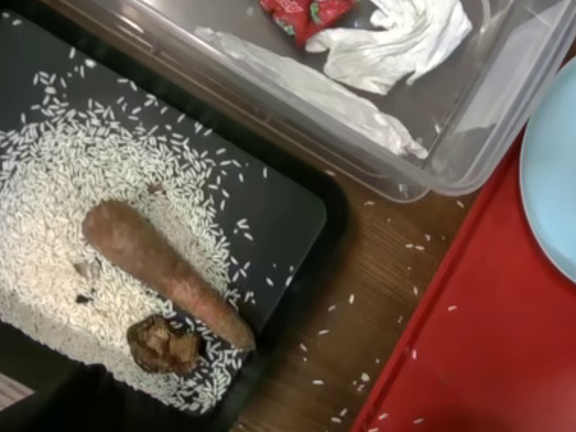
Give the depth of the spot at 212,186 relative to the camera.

The distance from the camera to the spot at 212,186 comes out to 32.7 cm.

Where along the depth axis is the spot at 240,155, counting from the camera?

Measured from the camera, the spot at 240,155 is 32.8 cm away.

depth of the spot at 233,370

The distance from the camera to the spot at 233,370 is 32.4 cm.

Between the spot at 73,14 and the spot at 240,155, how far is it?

As the crow flies, the spot at 240,155 to the spot at 73,14 is 13.4 cm.

